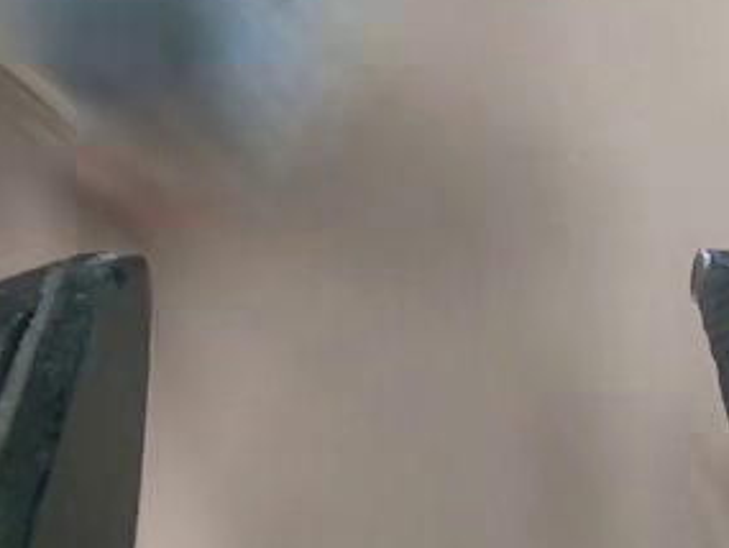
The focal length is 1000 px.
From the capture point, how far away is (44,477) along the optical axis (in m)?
0.065

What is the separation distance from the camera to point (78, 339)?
0.076 m

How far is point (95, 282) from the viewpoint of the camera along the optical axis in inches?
3.25

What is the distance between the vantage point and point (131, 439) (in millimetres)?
90

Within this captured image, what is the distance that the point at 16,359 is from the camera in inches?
2.80
